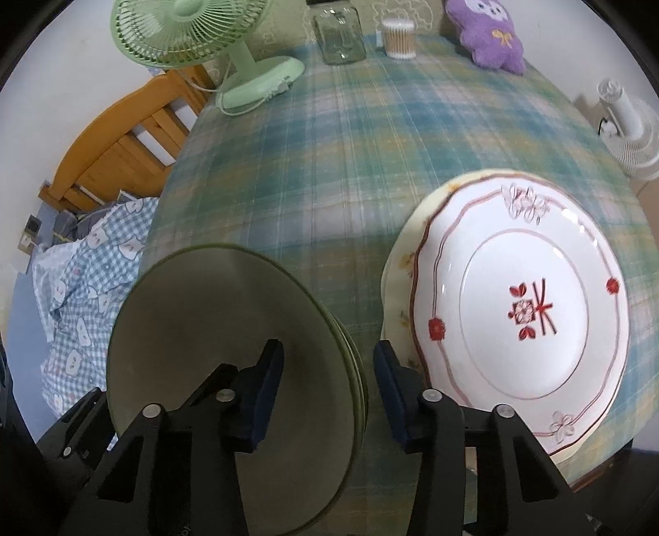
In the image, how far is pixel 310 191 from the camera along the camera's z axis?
224 mm

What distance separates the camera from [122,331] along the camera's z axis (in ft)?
0.315

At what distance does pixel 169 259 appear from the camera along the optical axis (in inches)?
3.86

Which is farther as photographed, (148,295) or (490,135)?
(490,135)

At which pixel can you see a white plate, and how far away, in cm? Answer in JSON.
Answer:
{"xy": [523, 297], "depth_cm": 12.9}

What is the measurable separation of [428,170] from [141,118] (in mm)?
695

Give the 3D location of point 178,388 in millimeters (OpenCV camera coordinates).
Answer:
(-84, 59, 116)

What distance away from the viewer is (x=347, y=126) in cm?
24.6

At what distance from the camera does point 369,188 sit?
211 mm

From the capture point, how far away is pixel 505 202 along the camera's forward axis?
133 millimetres

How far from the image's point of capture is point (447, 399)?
0.072 m

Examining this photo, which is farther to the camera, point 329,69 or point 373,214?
point 329,69

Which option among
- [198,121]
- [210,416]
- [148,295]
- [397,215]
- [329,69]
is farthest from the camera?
[198,121]

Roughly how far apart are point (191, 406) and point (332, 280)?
136 mm

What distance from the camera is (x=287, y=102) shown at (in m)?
0.293

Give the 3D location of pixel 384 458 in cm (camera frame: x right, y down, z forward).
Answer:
(3.8, 12.0, 14.1)

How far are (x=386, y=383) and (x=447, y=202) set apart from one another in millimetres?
109

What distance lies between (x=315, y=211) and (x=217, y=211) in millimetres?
111
